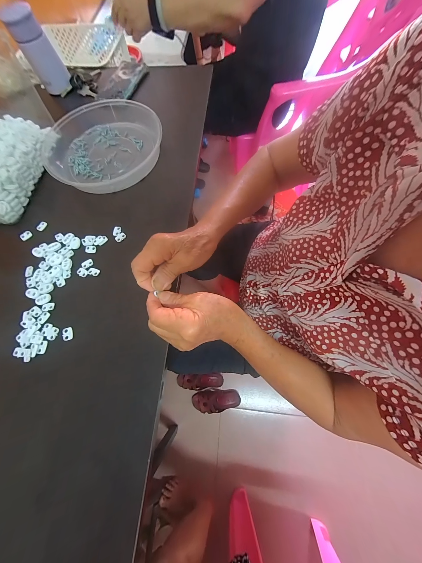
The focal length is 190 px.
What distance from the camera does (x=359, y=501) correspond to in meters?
1.09

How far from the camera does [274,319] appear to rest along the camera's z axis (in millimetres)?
335

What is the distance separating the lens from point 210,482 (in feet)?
2.66

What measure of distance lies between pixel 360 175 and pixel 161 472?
120.3 centimetres

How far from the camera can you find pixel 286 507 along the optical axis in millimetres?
806

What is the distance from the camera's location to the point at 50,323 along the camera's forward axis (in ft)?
0.96

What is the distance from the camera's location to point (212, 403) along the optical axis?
863 millimetres

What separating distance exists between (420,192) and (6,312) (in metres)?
0.60

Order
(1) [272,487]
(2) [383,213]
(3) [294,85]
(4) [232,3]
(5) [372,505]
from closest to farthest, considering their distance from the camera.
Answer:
(2) [383,213]
(4) [232,3]
(3) [294,85]
(1) [272,487]
(5) [372,505]

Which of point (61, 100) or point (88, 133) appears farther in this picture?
point (61, 100)

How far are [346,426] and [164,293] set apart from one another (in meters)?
0.27

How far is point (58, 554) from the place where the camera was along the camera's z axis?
0.27m

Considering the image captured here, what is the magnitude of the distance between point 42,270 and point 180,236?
0.896 feet

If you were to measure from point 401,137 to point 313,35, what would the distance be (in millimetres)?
1021

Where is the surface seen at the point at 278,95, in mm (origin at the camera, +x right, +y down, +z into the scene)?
(235, -648, 651)

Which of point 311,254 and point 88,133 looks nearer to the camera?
point 311,254

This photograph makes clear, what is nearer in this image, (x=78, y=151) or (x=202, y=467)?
(x=78, y=151)

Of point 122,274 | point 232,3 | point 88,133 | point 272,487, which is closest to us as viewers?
point 122,274

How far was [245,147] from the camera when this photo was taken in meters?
0.90

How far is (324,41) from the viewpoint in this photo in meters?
0.81

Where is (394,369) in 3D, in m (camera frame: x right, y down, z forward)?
(0.164, 0.078, 0.167)

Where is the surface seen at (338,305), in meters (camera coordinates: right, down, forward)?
(0.144, 0.027, 0.212)

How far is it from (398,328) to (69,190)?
529 mm
